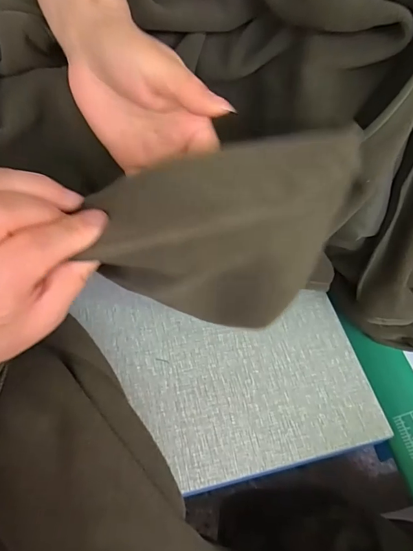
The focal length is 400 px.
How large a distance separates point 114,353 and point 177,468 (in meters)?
0.122

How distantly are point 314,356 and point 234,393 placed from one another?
0.094 m

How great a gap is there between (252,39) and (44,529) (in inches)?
15.89

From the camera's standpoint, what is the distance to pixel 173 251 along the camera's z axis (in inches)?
7.99

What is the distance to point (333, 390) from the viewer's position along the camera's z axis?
1.287 ft

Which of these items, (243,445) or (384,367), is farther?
(384,367)

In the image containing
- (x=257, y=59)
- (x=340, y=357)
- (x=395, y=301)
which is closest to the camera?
(x=257, y=59)

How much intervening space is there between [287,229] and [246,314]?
6.9 centimetres

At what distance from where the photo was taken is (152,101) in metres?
0.241

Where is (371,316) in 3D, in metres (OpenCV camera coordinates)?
(0.160, 0.040, 0.392)

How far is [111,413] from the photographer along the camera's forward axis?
0.321 m

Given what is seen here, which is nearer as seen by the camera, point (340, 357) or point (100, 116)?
point (100, 116)

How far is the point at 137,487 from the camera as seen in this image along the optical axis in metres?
0.299

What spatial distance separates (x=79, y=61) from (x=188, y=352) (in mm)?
266

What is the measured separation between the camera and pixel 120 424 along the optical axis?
1.044ft

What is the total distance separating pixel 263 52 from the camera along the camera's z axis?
325 mm

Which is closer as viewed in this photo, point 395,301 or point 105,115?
point 105,115

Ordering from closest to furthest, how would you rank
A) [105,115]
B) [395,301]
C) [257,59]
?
[105,115]
[257,59]
[395,301]

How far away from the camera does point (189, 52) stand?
0.342 metres

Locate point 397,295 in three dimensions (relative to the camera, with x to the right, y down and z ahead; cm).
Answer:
(17.6, 1.9, 37.2)

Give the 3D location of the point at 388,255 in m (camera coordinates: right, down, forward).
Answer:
(0.170, -0.018, 0.377)

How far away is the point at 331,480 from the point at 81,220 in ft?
3.505

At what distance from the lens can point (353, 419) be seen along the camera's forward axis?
0.379 metres
